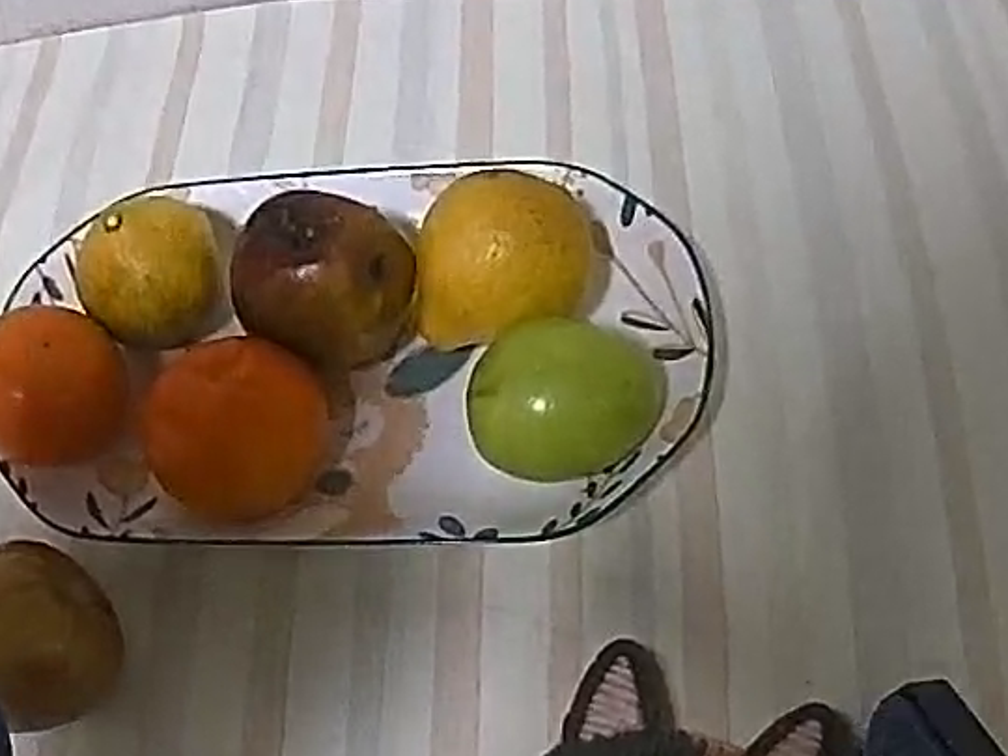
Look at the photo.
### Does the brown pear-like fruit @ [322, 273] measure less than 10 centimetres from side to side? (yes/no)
yes

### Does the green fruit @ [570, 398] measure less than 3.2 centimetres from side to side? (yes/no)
no

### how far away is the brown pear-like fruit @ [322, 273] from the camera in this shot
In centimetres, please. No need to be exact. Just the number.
38

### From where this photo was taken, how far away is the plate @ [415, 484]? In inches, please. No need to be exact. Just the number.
16

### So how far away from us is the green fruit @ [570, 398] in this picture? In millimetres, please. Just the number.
361

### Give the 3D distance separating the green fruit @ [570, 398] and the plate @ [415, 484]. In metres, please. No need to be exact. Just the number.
0.07

